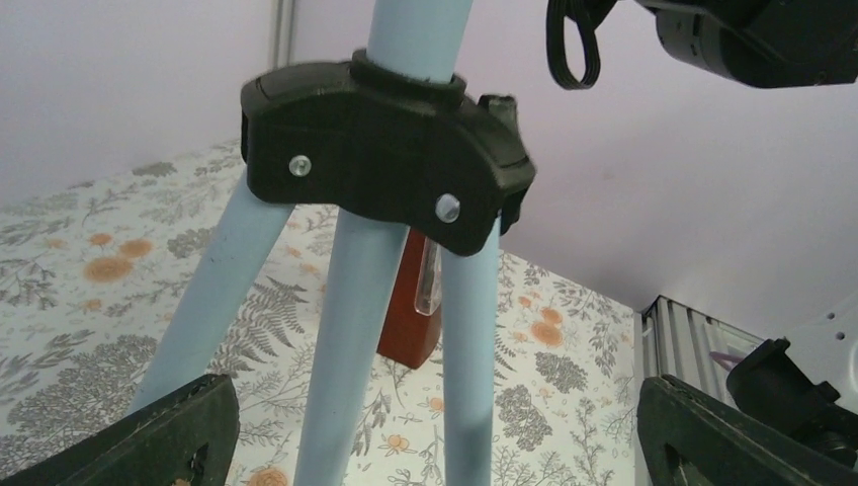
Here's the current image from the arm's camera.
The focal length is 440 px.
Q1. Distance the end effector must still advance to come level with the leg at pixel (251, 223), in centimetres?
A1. The leg at pixel (251, 223) is 2.2 cm ahead.

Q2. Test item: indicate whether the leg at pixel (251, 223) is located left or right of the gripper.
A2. Left, as far as I can tell.

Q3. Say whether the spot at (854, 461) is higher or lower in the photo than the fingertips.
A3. In the photo, the spot at (854, 461) appears lower than the fingertips.

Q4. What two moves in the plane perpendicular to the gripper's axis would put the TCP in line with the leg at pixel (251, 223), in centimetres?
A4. Shift 4.4 cm left and 3.2 cm up.

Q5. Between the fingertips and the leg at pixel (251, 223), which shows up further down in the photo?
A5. In the photo, the fingertips appear further down.

